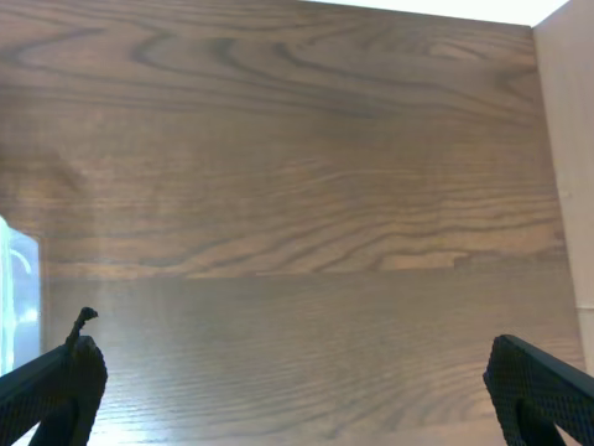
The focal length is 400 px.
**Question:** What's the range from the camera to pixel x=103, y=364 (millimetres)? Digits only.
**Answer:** 98

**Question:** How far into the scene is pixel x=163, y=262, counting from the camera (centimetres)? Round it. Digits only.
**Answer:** 43

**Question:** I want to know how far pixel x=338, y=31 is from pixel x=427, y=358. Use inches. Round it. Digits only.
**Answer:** 17

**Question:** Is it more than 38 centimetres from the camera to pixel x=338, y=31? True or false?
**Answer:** true

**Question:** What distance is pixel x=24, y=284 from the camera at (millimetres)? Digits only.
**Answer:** 368

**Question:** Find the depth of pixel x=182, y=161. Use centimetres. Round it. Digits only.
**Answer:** 45

